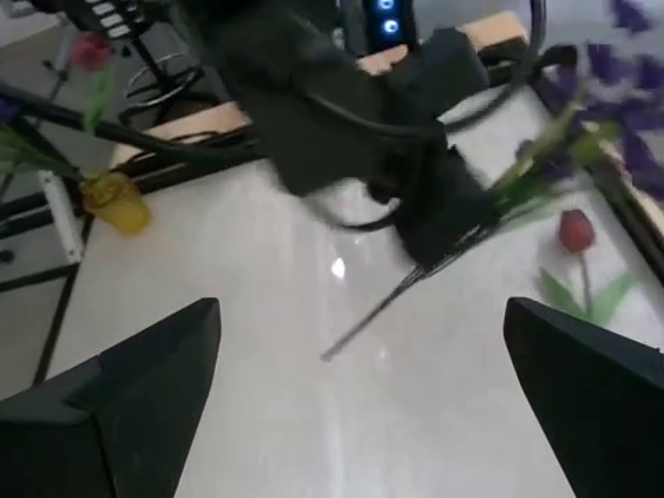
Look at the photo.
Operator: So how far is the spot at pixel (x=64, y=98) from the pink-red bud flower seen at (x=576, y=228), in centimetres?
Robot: About 354.7 centimetres
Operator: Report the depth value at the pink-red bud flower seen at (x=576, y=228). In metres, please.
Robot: About 0.461 metres
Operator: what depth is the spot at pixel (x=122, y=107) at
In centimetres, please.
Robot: About 253.8 centimetres
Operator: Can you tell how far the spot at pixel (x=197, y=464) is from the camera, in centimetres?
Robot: About 46.1 centimetres
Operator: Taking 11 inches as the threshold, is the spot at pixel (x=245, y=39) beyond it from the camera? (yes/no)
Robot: No
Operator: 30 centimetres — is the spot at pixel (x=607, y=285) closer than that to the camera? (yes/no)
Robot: No
